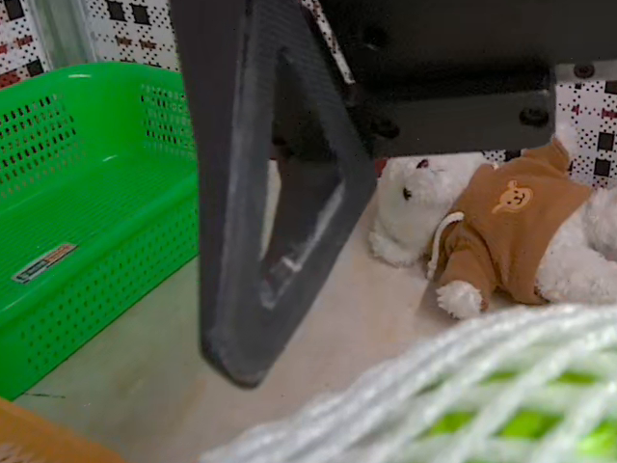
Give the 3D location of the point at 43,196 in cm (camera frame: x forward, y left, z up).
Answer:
(80.1, 24.2, 3.6)

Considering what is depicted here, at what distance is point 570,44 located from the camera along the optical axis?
146 millimetres

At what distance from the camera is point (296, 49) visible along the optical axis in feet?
0.473

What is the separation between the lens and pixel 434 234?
2.058 ft

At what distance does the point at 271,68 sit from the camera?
0.135m

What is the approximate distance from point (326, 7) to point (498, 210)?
442 millimetres

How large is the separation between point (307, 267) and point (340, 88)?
0.146 ft

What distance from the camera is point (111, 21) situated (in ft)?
2.957

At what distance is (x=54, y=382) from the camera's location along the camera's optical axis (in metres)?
0.594

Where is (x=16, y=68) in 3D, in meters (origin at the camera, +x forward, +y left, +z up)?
(0.902, 0.300, 0.174)

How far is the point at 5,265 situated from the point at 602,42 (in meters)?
0.657

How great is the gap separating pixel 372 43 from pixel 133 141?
71.4 centimetres

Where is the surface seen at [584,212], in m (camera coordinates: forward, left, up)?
(0.554, -0.244, 0.015)

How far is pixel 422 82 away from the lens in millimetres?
168

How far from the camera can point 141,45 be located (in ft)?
2.959

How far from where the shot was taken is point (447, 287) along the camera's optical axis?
1.832 feet
